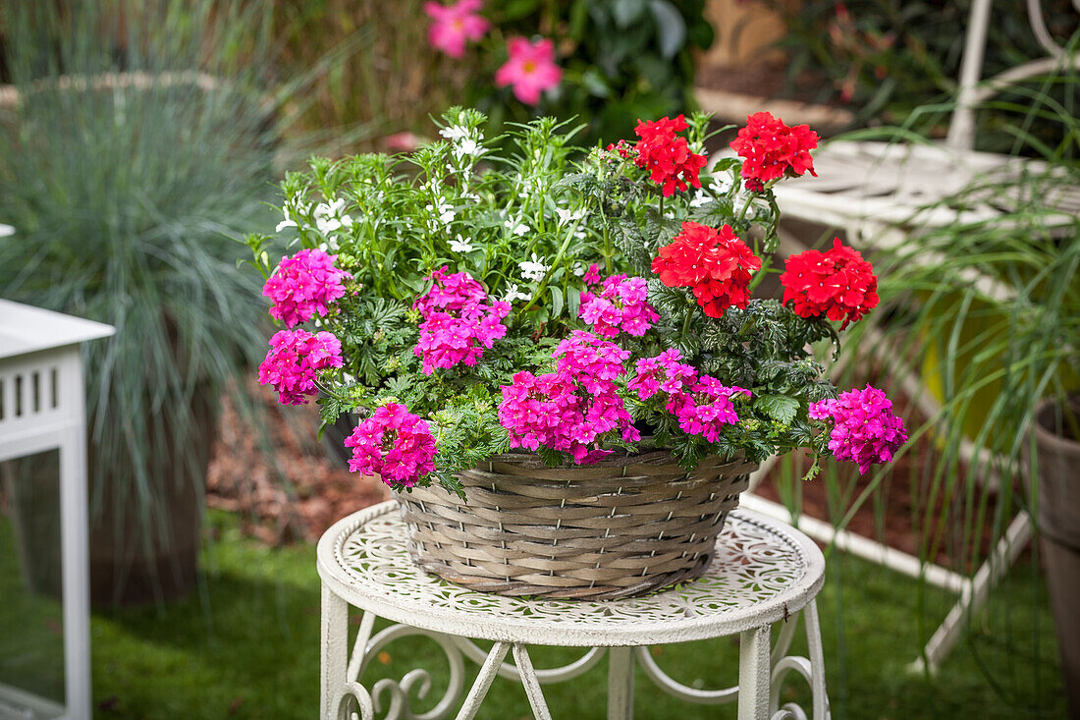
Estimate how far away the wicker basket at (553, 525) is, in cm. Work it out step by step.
Edges: (394, 498), (747, 487)
True size ≈ 25.3 cm
Size in the image = √((747 - 394)² + (498 - 487)²) = 353 px
Focal length ≈ 2440 px
Distance = focal length × true size / size in the image = 2440 × 25.3 / 353 = 174.9 cm
